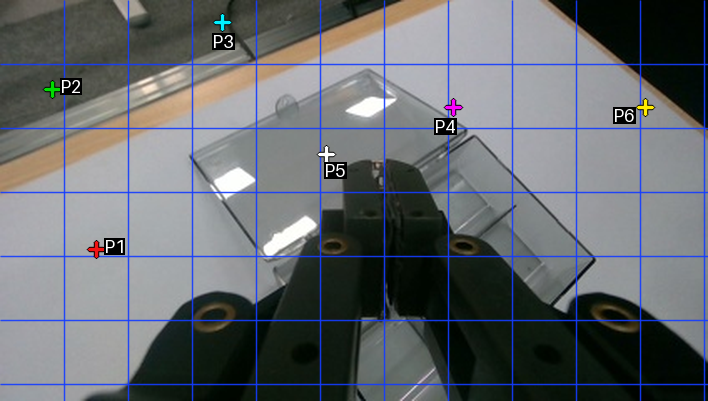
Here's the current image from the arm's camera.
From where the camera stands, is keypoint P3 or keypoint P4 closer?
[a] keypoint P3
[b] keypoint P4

[b]

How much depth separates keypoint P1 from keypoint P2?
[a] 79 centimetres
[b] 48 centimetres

[a]

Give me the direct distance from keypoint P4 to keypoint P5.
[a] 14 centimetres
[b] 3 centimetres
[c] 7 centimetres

[a]

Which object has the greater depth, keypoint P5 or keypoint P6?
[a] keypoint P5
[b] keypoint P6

[b]

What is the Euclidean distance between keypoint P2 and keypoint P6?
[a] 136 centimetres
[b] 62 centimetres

[a]

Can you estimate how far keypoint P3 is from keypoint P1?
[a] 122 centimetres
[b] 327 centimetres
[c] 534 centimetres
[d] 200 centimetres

[a]

